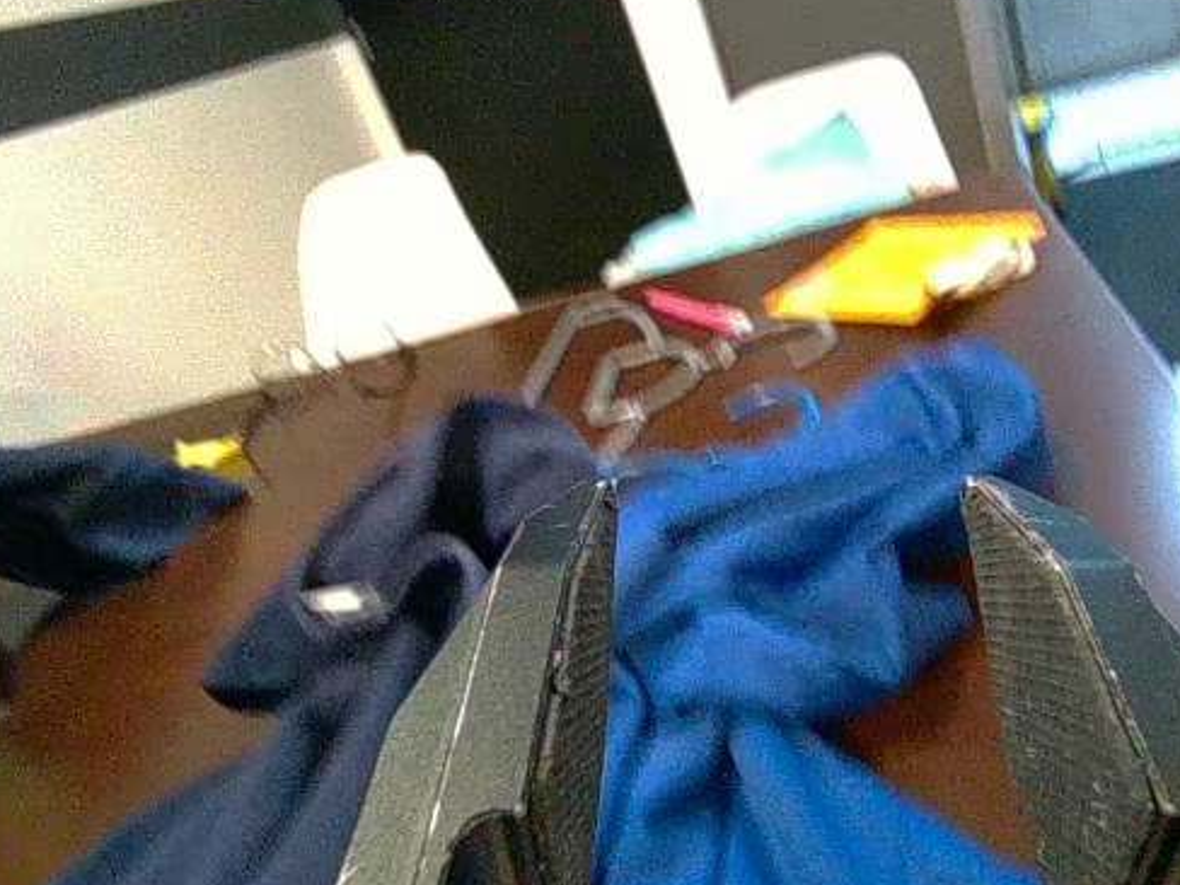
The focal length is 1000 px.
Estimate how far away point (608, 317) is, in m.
0.735
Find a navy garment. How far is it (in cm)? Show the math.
Location: (64, 521)
Edge pixels: (75, 595), (89, 448)
Span in the image = sqrt((89 - 75)^2 + (595 - 448)^2) = 148 px
Actual span ≈ 8.6 cm
Distance from the camera = focal length * actual span / span in the image = 1000 * 8.6 / 148 = 58.1 cm
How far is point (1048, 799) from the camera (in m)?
0.086
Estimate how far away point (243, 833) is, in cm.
27.1
